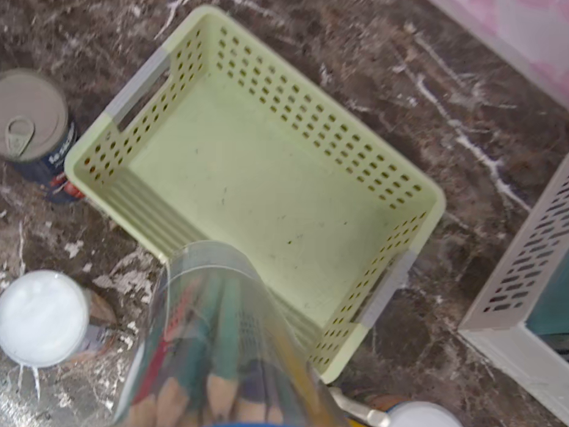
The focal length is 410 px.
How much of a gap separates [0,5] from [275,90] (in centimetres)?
33.1

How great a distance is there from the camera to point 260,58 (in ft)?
1.42

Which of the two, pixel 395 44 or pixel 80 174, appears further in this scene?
pixel 395 44

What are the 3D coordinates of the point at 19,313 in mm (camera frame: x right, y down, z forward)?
(-193, 67, 270)

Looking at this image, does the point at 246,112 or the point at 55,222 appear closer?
the point at 55,222

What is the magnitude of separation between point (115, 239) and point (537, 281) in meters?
0.41

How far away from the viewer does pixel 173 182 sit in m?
0.45

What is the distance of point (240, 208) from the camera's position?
453 mm

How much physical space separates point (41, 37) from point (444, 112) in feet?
1.56

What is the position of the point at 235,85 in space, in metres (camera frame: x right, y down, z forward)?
(-0.058, -0.130, 0.481)

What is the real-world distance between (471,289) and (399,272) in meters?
0.15

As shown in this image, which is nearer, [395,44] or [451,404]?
[451,404]

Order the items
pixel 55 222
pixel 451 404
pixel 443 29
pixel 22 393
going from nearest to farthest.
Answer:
pixel 22 393
pixel 55 222
pixel 451 404
pixel 443 29

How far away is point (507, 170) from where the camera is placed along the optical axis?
537 millimetres

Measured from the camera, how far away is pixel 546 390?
43.6 cm

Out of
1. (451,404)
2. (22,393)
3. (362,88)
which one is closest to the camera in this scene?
(22,393)

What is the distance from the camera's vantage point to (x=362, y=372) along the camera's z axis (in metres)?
0.43

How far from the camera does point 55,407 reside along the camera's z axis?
35.9 cm

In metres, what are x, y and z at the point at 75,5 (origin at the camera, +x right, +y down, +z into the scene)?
(-0.245, -0.222, 0.484)

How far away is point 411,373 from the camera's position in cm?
44.2

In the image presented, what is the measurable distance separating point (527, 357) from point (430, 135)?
0.822ft

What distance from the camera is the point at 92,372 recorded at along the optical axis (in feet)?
1.23

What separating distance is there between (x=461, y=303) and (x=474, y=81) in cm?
25.7
